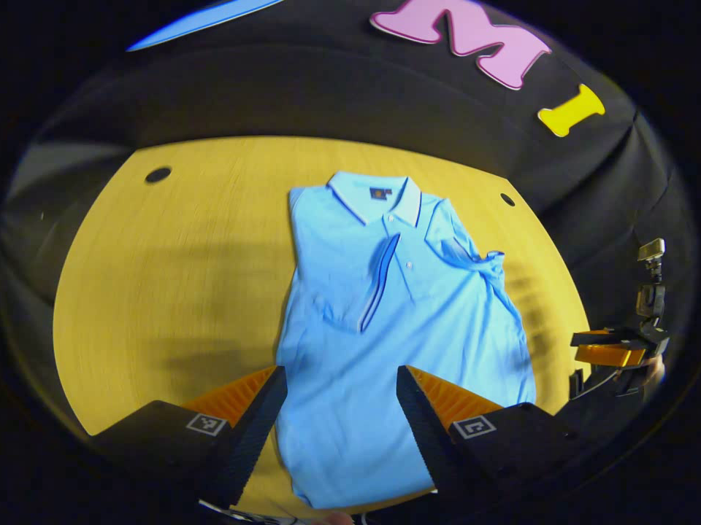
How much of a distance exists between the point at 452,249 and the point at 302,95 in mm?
386

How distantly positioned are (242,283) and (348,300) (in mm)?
119

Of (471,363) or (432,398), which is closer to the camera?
(432,398)

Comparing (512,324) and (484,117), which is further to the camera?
(484,117)

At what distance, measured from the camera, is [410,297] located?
28.1 cm

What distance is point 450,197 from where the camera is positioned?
0.464m

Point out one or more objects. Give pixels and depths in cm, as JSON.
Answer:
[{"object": "shirt", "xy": [390, 320], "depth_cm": 25.5}, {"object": "table", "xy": [171, 292], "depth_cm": 20.8}]

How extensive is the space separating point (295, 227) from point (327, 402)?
0.776ft

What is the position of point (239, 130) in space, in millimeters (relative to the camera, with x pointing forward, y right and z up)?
(369, -224, 307)

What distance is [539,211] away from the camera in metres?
0.715

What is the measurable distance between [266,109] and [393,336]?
46.4cm

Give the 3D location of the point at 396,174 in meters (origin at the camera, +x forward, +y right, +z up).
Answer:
(0.455, 0.094, 0.208)

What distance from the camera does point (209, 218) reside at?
0.919 feet

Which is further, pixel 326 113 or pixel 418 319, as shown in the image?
pixel 326 113

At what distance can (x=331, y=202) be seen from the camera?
348 mm

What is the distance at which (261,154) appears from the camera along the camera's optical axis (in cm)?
38.9

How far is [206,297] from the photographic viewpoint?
0.219 metres

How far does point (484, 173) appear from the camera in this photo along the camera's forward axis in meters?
0.639
